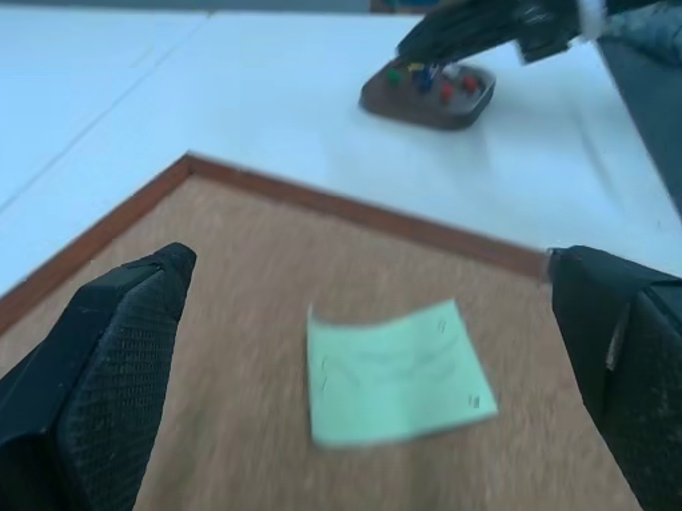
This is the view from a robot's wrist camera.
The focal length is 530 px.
grip width for the pale green note (mm):
66
lens-to-corkboard distance (mm):
175
measured depth of the pale green note (mm):
200
